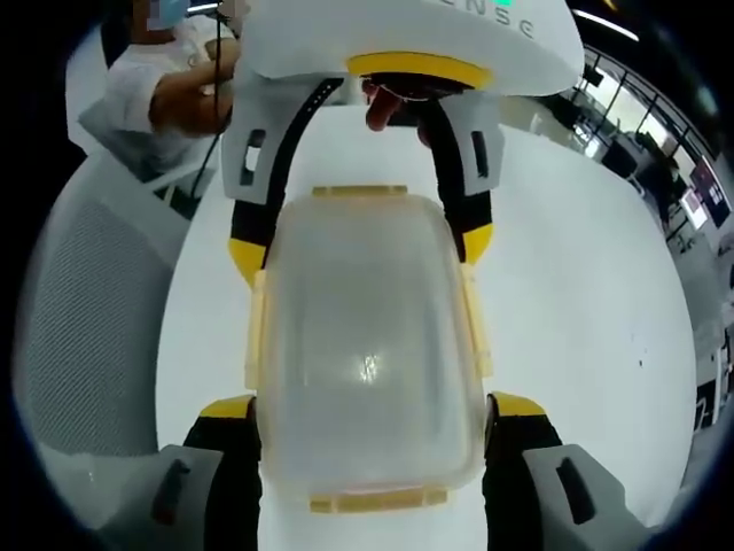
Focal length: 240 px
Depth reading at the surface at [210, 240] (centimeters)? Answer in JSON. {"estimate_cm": 21}
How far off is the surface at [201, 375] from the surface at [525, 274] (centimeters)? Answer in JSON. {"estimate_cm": 32}
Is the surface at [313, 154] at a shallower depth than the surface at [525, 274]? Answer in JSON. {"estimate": false}
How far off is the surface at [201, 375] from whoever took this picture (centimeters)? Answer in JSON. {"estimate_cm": 16}
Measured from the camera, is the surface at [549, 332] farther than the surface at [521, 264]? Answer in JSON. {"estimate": false}
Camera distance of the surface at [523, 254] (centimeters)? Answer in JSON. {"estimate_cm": 22}
